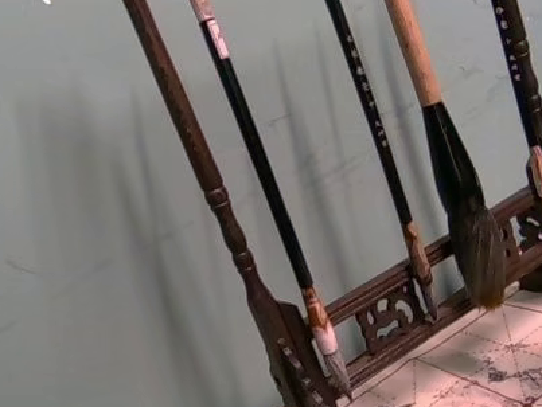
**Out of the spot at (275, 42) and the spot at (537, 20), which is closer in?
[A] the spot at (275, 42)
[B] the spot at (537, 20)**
A

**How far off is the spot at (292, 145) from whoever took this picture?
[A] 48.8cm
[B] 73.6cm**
A

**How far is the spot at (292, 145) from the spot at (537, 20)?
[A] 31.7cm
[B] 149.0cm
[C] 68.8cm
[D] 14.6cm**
A

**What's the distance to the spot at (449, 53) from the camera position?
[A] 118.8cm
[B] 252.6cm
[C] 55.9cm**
C

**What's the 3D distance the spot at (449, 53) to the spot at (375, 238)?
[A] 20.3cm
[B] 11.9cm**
A

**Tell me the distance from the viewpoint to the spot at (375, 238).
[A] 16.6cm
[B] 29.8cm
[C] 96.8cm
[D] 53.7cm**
D

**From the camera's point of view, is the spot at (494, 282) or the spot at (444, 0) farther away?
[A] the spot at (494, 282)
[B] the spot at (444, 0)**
B

